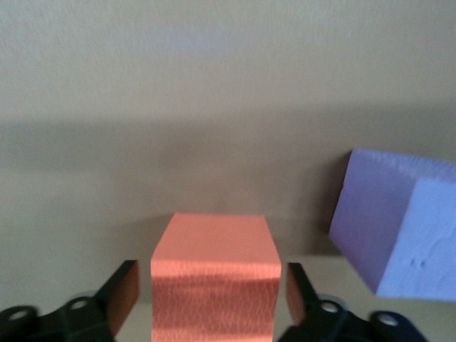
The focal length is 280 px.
Q: L/R offset to the orange block seen at x=213, y=285 from the tips? [millimetres]
A: right by 3
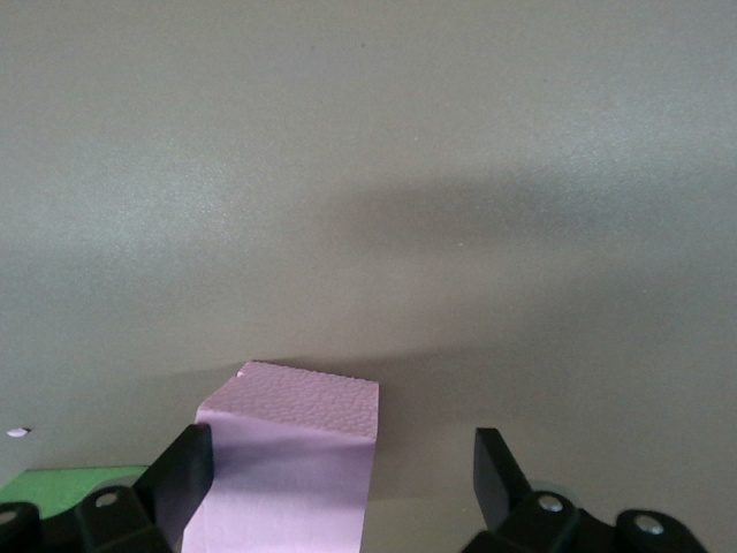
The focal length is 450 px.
Q: L/R offset to the green block seen at x=57, y=484 from the tips? [millimetres]
A: left by 127
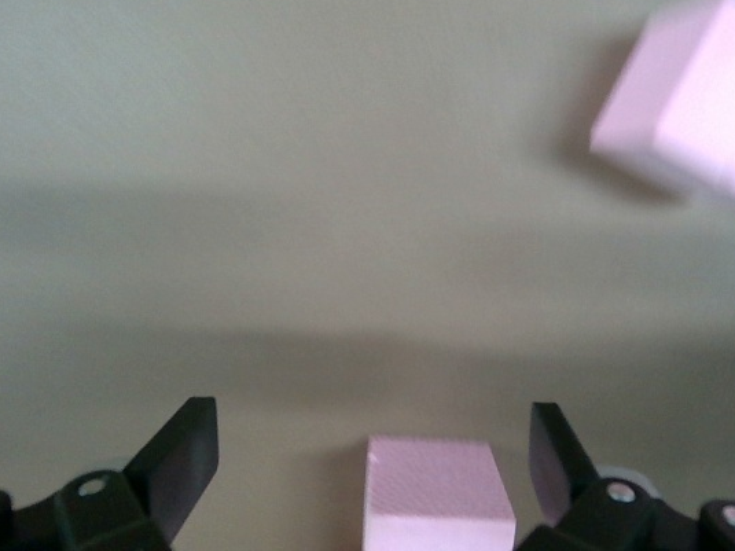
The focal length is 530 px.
Q: L/R offset to the pale pink block from the tips? [millimetres]
A: right by 20
